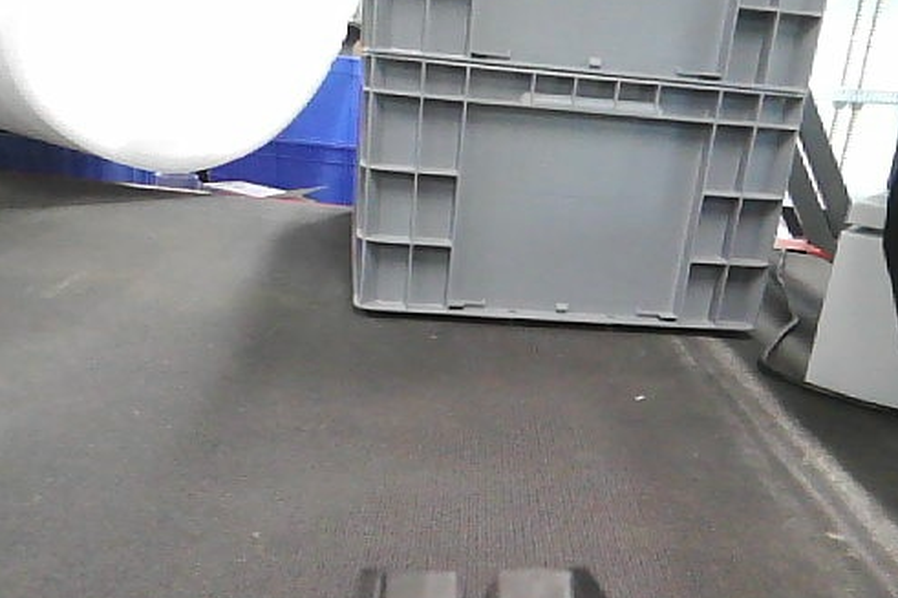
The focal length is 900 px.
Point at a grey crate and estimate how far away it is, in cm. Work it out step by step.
Position in the image: (586, 150)
Edges: (359, 181), (782, 207)
Size in pixels = sqrt((782 - 359)^2 + (207 - 181)^2) = 424 px
Physical size: about 39.1 cm
Distance = focal length * physical size / size in pixels = 900 * 39.1 / 424 = 83.0 cm
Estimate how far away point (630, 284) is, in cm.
86.8
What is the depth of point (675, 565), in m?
0.469
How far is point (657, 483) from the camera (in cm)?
56.2
